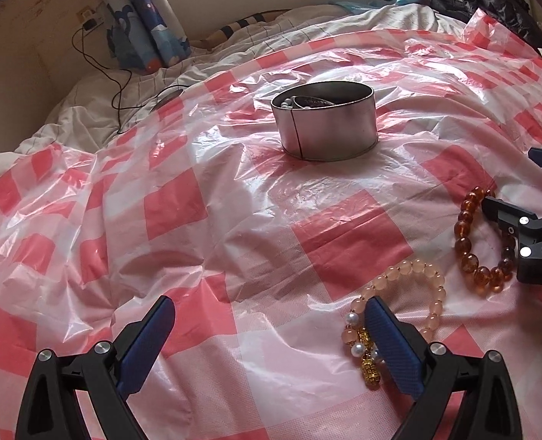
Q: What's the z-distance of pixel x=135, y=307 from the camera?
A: around 15 cm
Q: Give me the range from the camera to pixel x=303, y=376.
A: around 9 cm
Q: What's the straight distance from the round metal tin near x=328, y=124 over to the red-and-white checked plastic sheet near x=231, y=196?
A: around 10 cm
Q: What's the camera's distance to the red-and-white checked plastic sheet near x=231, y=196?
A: around 19 cm
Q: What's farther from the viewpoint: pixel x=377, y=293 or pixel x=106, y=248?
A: pixel x=106, y=248
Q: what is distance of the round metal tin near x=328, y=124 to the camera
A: around 17 cm
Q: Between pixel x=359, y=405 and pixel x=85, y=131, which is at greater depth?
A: pixel x=85, y=131
